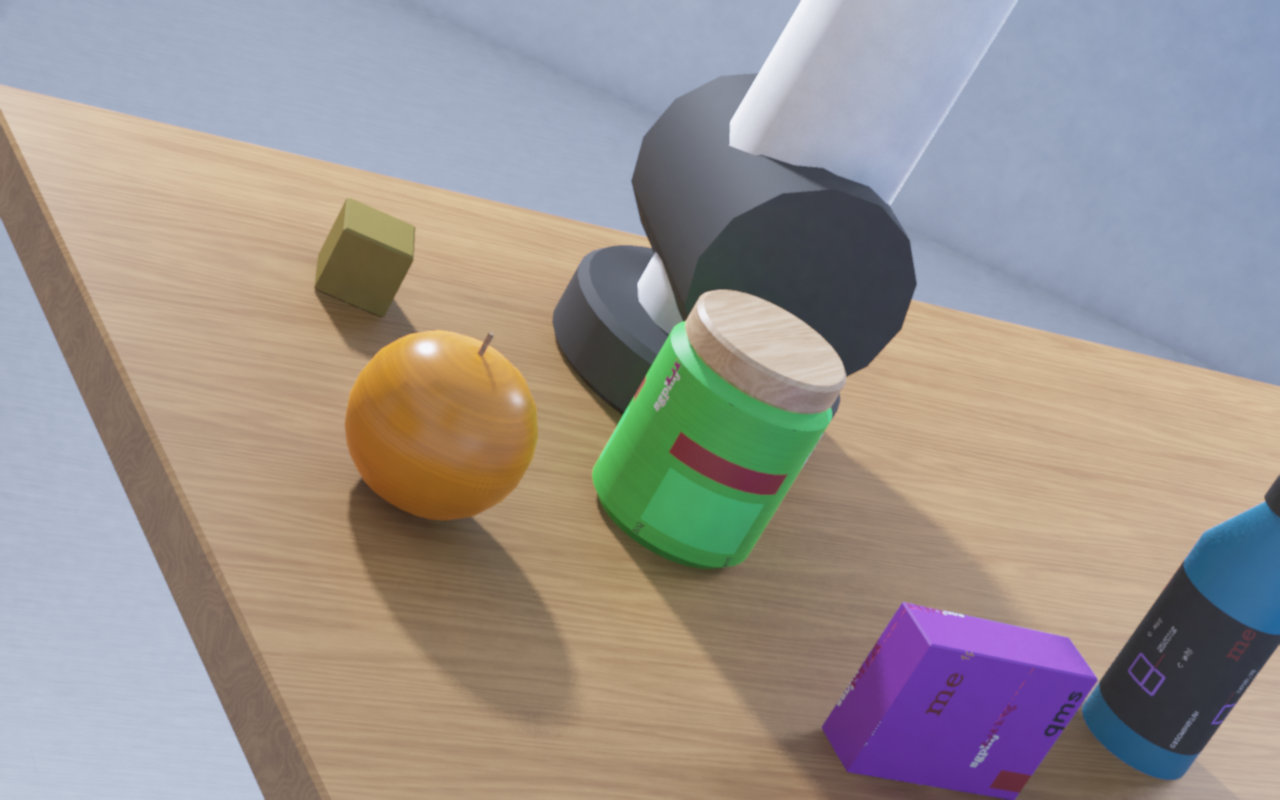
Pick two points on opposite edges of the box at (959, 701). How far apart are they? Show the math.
Actual span: about 7.3 cm
Opposite edges: (941, 787), (978, 618)
Apparent span = sqrt((978 - 941)^2 + (787 - 618)^2) = 173 px
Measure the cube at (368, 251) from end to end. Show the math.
Actual span: about 4.4 cm
Opposite edges: (346, 302), (385, 213)
Apparent span = sqrt((385 - 346)^2 + (302 - 213)^2) = 97 px
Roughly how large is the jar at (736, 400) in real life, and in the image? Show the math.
Actual span: about 11.8 cm
Opposite edges: (648, 548), (789, 313)
Apparent span = sqrt((789 - 648)^2 + (548 - 313)^2) = 274 px
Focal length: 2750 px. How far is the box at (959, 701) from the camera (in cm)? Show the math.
Distance from the camera = focal length * actual span / apparent span = 2750 * 7.3 / 173 = 116.0 cm
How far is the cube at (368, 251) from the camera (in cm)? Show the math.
Distance from the camera = focal length * actual span / apparent span = 2750 * 4.4 / 97 = 124.7 cm
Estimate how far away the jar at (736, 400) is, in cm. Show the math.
Distance from the camera = focal length * actual span / apparent span = 2750 * 11.8 / 274 = 118.4 cm
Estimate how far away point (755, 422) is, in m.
1.129
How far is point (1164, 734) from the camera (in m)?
1.204
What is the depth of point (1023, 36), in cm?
432.1
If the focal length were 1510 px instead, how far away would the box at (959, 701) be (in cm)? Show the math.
Distance from the camera = focal length * actual span / apparent span = 1510 * 7.3 / 173 = 63.7 cm
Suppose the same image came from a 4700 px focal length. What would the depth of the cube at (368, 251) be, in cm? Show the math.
Distance from the camera = focal length * actual span / apparent span = 4700 * 4.4 / 97 = 213.2 cm
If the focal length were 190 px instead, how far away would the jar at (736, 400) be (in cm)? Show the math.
Distance from the camera = focal length * actual span / apparent span = 190 * 11.8 / 274 = 8.2 cm
